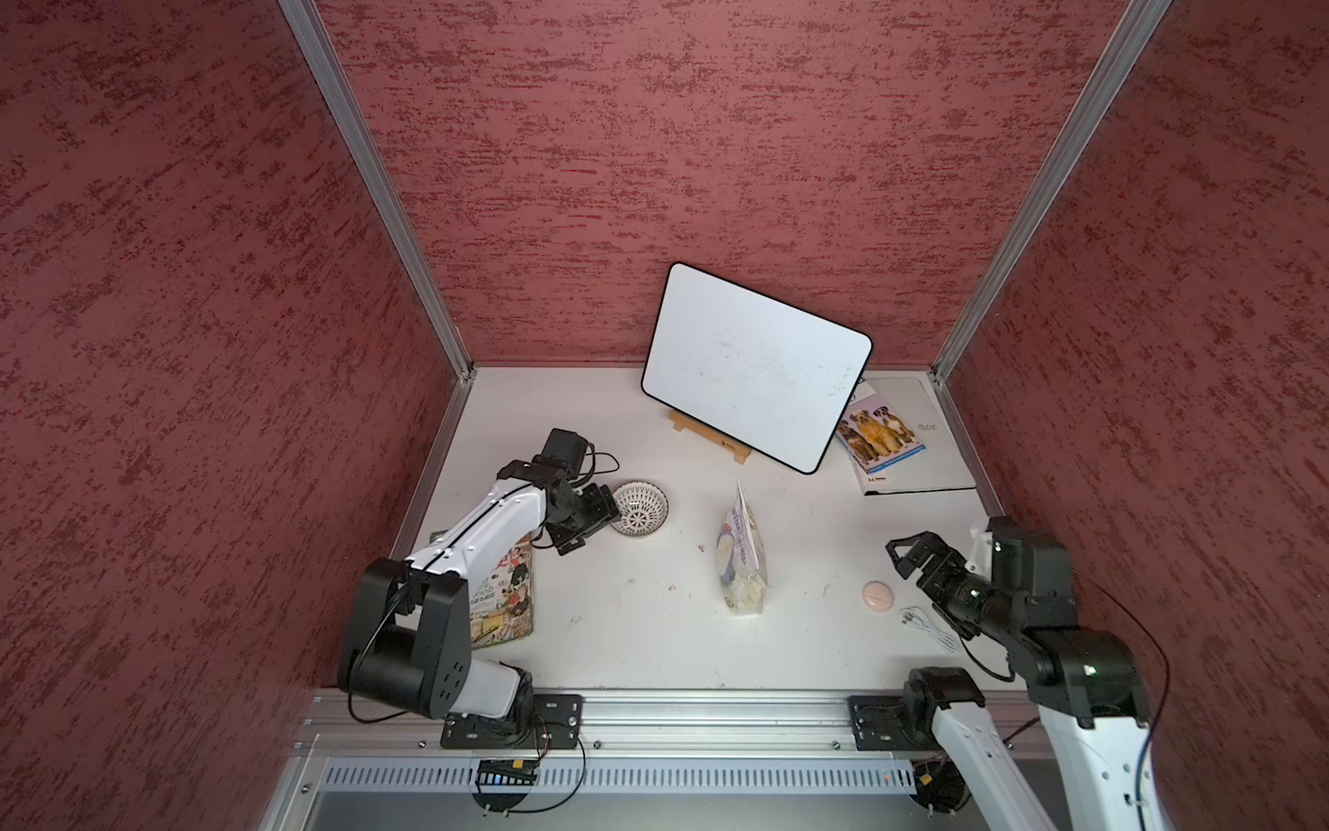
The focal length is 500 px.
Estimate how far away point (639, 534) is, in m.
0.928
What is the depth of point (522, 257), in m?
1.040
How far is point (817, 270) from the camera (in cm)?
105.9
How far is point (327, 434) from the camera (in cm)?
79.4
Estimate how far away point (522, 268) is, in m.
1.062
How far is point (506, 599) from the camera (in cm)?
86.6
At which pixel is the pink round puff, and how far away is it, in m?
(878, 595), 0.865 m
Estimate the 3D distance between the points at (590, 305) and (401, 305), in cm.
38.0
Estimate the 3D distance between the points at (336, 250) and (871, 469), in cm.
104.1
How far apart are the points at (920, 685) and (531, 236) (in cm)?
100.9
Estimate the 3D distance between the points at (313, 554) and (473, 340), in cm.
59.9
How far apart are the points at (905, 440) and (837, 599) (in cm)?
38.7
